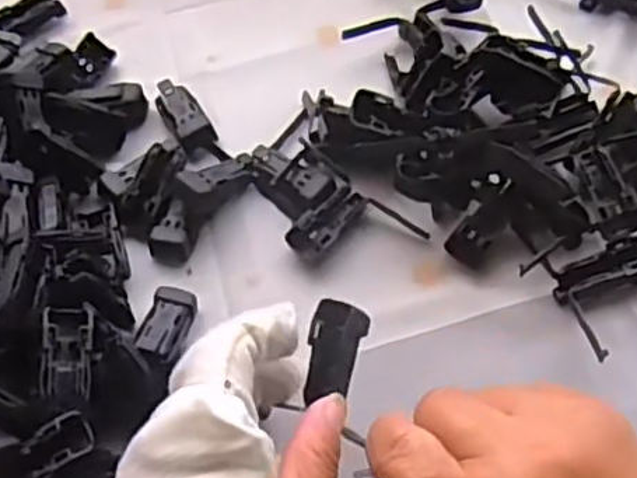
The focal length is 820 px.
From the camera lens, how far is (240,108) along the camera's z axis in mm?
473

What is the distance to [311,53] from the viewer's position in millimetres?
492

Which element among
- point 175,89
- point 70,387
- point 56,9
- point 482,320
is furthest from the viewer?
point 56,9

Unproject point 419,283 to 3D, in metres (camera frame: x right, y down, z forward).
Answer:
(0.050, 0.022, 0.408)

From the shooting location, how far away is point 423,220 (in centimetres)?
42.1

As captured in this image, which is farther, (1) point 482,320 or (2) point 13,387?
(1) point 482,320

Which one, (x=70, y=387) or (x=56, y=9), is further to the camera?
(x=56, y=9)

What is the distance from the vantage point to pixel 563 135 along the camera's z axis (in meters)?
0.43

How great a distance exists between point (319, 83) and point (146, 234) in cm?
13.7

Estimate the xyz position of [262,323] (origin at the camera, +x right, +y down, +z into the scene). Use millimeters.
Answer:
(-21, 31, 304)

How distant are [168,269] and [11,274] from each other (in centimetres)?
8.7

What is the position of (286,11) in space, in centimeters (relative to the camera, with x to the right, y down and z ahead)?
(-2.0, -13.8, 51.0)

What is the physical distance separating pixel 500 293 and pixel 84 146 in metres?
0.24

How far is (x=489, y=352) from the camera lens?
39.1 cm

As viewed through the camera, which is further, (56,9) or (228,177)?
(56,9)

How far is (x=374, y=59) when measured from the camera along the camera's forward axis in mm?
482

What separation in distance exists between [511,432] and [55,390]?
19.7 centimetres

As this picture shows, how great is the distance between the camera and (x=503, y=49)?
0.44 metres

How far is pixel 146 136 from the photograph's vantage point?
46.9cm

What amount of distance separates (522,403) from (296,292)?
15.9cm

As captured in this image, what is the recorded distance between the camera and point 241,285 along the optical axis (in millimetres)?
414

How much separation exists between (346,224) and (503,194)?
7.9 cm

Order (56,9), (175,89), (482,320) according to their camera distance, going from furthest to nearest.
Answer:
(56,9) → (175,89) → (482,320)
